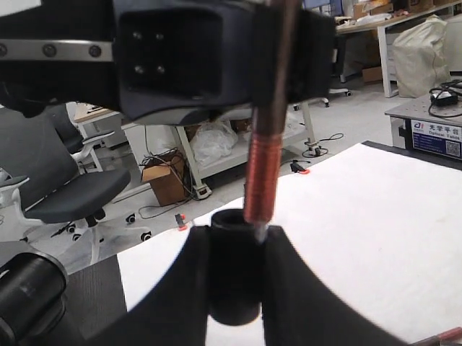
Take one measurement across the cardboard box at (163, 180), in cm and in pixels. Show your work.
Real size: about 25.1 cm
Endpoints: (144, 182), (178, 179)
Size in the image = sqrt((178 - 144)^2 + (182 - 179)^2) = 34 px
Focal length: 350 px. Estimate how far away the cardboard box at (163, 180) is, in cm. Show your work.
Distance = focal length * real size / size in the image = 350 * 25.1 / 34 = 258.4 cm
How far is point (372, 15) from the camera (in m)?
3.854
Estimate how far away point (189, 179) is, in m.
2.658
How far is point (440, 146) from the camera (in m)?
0.751
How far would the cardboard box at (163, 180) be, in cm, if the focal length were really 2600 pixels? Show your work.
Distance = focal length * real size / size in the image = 2600 * 25.1 / 34 = 1919.4 cm
